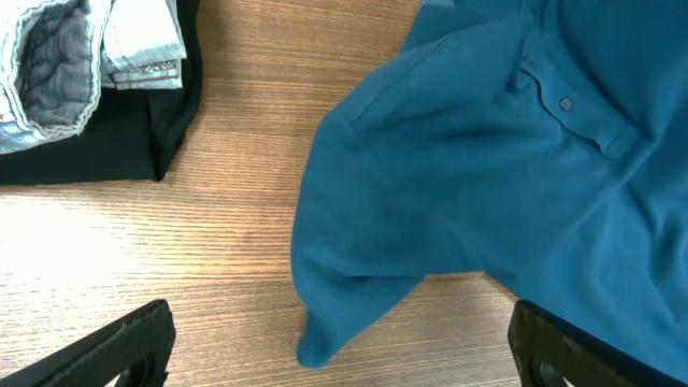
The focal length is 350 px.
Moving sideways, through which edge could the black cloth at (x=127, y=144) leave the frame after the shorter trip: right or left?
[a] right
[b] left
[b] left
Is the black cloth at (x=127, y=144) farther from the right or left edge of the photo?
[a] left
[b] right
[b] right
